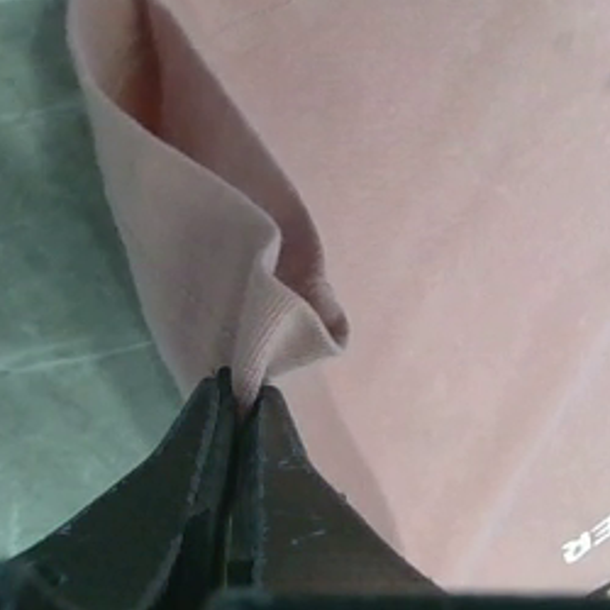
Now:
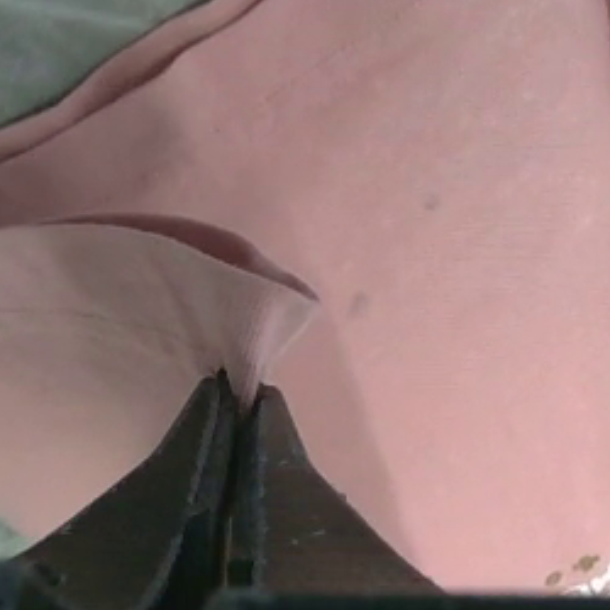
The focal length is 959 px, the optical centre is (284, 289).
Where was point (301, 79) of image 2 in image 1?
out of view
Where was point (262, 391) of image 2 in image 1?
on the gripper
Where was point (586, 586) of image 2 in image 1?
out of view
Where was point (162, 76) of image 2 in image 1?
out of view
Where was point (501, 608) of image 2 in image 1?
on the gripper
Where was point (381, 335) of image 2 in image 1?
out of view
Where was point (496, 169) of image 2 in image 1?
out of view
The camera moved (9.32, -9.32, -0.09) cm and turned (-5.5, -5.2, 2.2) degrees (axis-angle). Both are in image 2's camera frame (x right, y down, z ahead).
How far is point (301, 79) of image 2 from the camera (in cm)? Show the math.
Match in image 1: out of view, so can't triangulate
Depth: about 20.3 cm
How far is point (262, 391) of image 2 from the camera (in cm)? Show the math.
Match in image 1: it moves with the camera, so can't triangulate
Depth: about 13.8 cm
